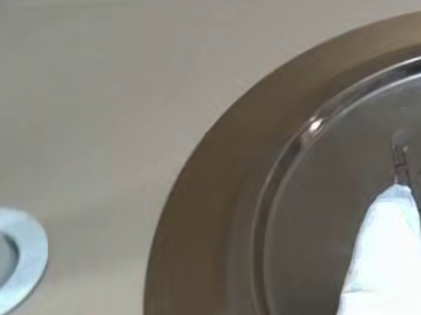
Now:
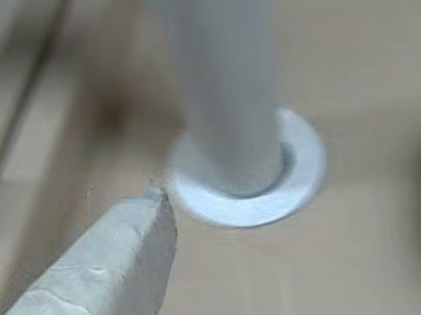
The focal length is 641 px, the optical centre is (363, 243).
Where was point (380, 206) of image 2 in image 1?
[99, 293]
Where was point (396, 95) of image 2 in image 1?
[133, 182]
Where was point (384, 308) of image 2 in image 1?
out of view
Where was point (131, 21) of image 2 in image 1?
out of view
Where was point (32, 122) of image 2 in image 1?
out of view
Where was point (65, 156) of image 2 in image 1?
out of view
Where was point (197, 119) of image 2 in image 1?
out of view
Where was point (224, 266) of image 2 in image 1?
out of view
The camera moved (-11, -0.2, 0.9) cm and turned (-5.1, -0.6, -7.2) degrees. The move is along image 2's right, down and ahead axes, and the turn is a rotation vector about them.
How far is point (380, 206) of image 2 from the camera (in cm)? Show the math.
Match in image 1: (99, 293)
Lens distortion: small
With the camera's turn undone = (99, 293) rotated by (5.1, 0.6, 7.2) degrees = (106, 203)
Parallax in x = 106 − 380 = -274 px
Pixels from centre = 106 − 363 = -257 px
Depth = (focal length × move right − pixels from centre × move ahead) / parallax = (641 × (-11) − (-257) × 0.9) / (-274) = (-7051 − (-231.3)) / (-274) = -6819.7 / (-274) = 24.9 cm
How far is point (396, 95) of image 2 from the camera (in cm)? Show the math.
Match in image 1: (133, 182)
Lens distortion: small
With the camera's turn undone = (133, 182) rotated by (5.1, 0.6, 7.2) degrees = (150, 96)
Parallax in x = 150 − 396 = -246 px
Pixels from centre = 150 − 363 = -213 px
Depth = (focal length × move right − pixels from centre × move ahead) / parallax = (641 × (-11) − (-213) × 0.9) / (-246) = (-7051 − (-191.7)) / (-246) = -6859.3 / (-246) = 27.9 cm
